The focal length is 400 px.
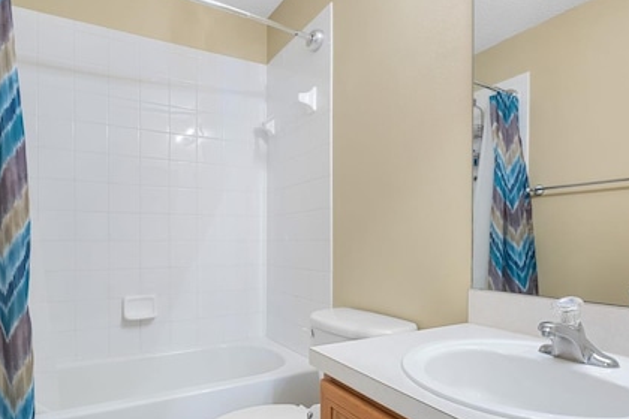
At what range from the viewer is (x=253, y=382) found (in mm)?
1687

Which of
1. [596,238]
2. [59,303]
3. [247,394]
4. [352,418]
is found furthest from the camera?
[59,303]

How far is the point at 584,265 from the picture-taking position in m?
0.91

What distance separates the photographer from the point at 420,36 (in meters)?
1.42

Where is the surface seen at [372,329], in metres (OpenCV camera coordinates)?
(0.20, 0.41, 1.30)

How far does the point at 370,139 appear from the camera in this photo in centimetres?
164

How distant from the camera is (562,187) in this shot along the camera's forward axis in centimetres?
99

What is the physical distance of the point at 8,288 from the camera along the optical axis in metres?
1.36

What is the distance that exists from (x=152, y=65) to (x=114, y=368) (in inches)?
65.7

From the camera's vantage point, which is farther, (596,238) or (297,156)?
(297,156)

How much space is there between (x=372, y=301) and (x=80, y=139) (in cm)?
170

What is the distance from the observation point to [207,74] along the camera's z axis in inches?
96.2

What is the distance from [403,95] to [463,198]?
475 millimetres

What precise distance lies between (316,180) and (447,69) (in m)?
0.88

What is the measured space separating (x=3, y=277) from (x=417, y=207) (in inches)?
57.0

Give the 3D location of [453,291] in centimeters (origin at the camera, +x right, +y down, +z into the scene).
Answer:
(44, 26, 123)

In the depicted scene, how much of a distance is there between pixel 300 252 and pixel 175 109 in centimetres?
109

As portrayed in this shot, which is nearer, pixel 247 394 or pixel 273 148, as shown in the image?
pixel 247 394

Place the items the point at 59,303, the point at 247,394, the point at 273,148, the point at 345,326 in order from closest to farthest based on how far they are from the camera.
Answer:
the point at 345,326, the point at 247,394, the point at 59,303, the point at 273,148

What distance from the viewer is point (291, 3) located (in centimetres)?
232

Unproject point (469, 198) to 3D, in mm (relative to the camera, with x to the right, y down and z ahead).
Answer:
(473, -31, 1202)

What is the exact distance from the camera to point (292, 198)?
2.24 m

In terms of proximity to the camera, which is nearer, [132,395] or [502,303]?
[502,303]
